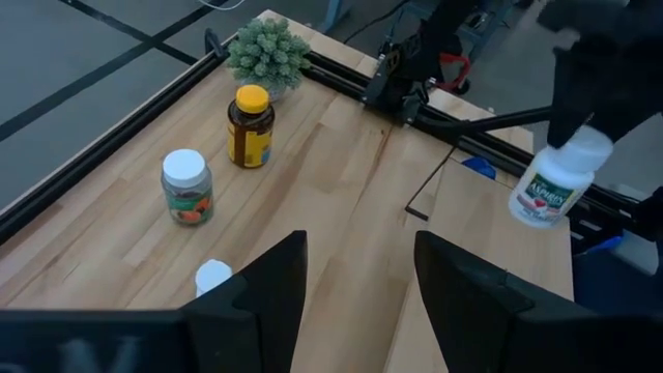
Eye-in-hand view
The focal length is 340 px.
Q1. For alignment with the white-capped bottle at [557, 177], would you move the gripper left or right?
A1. Right, judging by the image.

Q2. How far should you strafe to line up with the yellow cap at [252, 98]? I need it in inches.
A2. It comes to 5.2 inches left.

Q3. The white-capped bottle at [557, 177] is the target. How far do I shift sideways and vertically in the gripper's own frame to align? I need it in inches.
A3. Move the gripper 7.4 inches right and 1.4 inches down.

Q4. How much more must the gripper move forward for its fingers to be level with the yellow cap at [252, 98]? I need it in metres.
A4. 0.409 metres from the fingertips.

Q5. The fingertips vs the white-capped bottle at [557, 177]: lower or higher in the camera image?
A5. The fingertips are lower in the camera image.

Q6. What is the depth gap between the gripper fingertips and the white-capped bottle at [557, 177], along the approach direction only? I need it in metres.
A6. 0.186 metres forward.

